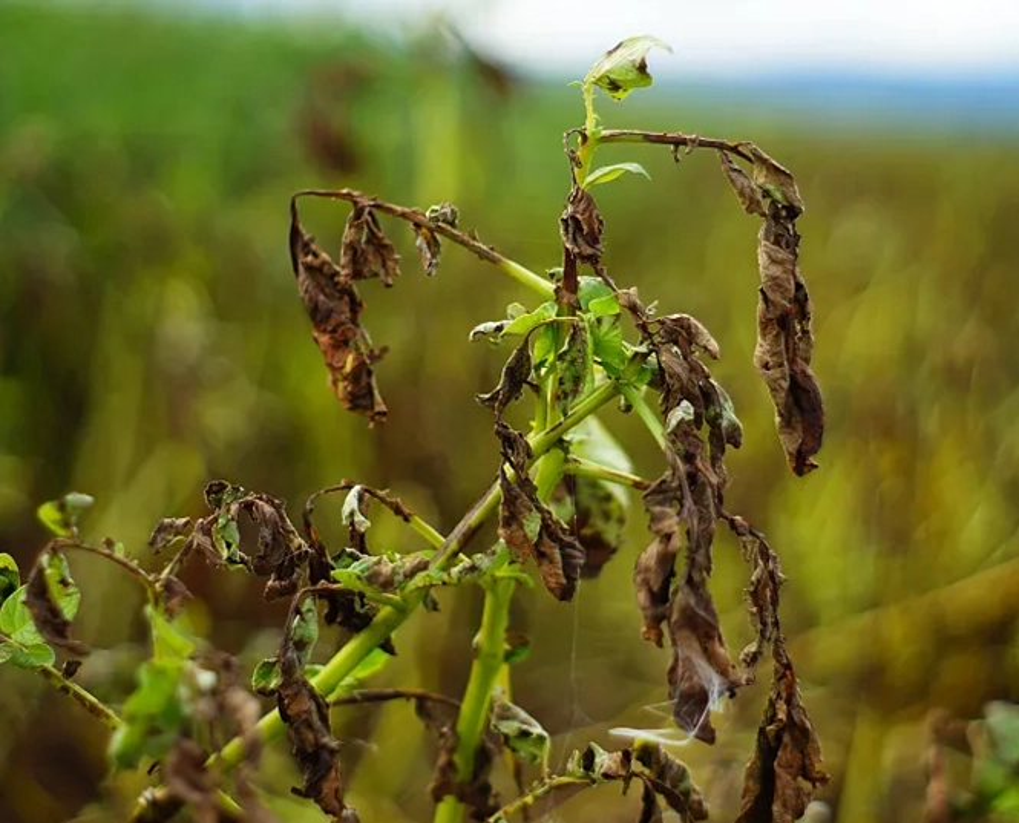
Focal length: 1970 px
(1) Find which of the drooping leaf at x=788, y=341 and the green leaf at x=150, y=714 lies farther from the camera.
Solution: drooping leaf
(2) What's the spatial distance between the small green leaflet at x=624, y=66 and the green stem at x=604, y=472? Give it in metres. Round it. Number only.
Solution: 0.12
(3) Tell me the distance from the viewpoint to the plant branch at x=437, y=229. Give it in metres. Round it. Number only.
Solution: 0.57
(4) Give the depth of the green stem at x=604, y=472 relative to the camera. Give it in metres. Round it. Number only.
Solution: 0.57
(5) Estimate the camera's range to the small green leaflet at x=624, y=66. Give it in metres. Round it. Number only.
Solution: 0.55
